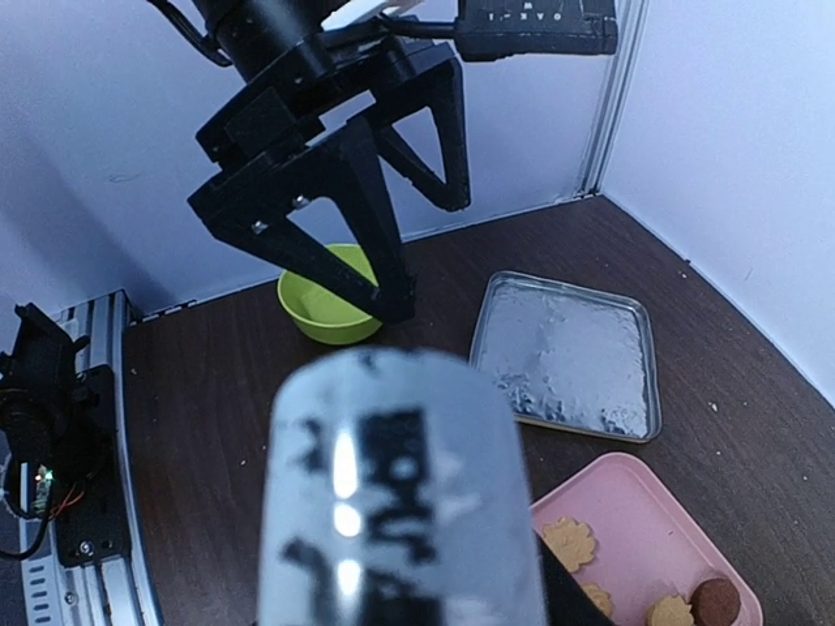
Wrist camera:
What forward advance puts the fingertips level with the pink tray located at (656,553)? Answer in cm. Round it.
roughly 12 cm
Which way is the pink tray from the fingertips, left or right, and how far? Answer in cm. Round it.
right by 18 cm
Tell me whether the pink tray is above or below the gripper axis in the wrist view, and how far. Answer in cm. Round it.
down by 20 cm
